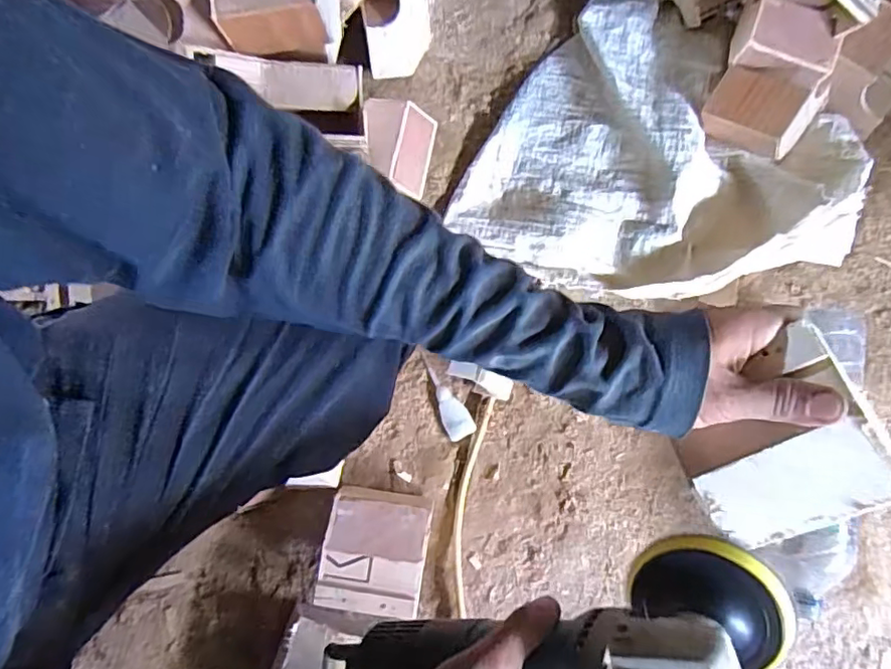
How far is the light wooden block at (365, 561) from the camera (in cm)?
61.3
